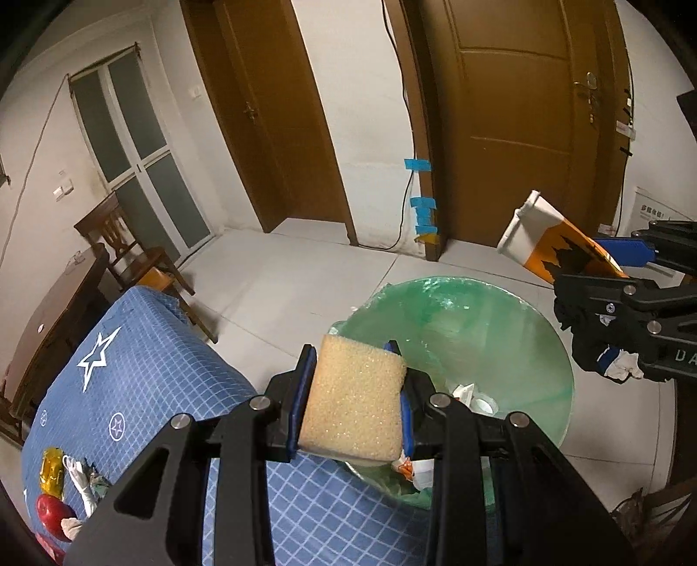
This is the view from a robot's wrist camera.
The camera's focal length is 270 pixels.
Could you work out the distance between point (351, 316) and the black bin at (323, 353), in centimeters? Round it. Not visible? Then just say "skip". skip
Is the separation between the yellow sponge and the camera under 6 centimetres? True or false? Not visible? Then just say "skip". false
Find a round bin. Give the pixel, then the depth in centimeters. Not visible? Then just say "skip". (544, 331), 22 centimetres
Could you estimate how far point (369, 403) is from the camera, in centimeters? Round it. 8
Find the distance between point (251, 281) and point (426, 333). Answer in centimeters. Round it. 153
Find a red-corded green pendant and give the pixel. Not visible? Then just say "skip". skip
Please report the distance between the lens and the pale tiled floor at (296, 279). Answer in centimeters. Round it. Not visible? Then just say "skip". 156
